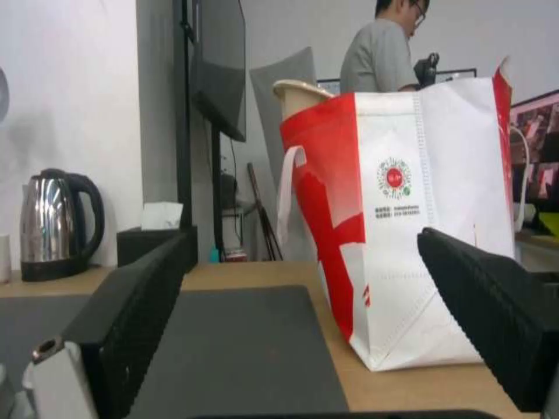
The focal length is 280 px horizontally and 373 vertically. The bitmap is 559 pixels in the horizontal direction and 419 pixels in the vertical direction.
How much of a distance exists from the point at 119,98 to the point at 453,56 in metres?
2.987

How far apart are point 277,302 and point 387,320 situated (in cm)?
30.0

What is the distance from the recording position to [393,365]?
37.7 centimetres

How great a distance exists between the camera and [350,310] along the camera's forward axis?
1.306ft

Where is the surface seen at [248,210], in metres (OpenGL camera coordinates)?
(-0.350, -0.005, -2.860)

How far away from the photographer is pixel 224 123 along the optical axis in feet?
4.140

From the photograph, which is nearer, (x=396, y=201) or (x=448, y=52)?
(x=396, y=201)

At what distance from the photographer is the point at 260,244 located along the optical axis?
3124 mm

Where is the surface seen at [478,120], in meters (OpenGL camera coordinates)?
(0.261, 0.090, -0.366)

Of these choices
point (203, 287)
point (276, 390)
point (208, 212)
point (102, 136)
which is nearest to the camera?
point (276, 390)

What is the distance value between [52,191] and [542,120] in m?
1.805

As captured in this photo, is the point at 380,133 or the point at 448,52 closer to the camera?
the point at 380,133

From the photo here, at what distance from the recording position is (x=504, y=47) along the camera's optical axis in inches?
105.16

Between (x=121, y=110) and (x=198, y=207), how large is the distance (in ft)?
1.719

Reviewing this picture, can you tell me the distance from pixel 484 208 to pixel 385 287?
0.154 metres

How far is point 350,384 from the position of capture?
14.38 inches

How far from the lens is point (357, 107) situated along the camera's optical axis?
0.381 metres

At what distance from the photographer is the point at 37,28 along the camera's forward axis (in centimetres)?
85.8

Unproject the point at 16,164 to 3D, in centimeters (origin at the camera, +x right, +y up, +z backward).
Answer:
(-86.1, 11.0, -87.7)

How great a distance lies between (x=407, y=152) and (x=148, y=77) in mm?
894

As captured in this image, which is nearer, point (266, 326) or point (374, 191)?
point (374, 191)

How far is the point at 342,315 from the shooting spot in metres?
0.412

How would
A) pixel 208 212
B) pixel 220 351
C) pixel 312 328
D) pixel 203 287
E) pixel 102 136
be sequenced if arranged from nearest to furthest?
pixel 220 351, pixel 312 328, pixel 203 287, pixel 102 136, pixel 208 212
